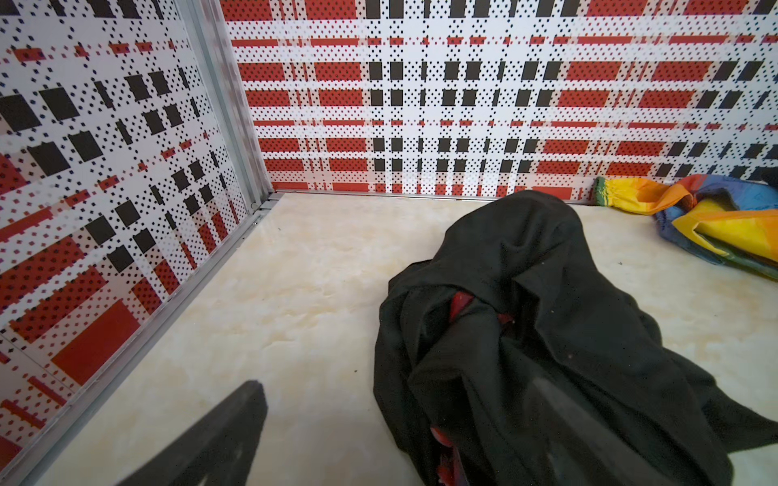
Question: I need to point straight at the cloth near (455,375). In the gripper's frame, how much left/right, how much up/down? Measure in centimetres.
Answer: 3.1 to the right, then 2.6 down

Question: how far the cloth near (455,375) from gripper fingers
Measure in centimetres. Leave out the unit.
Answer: 5.0

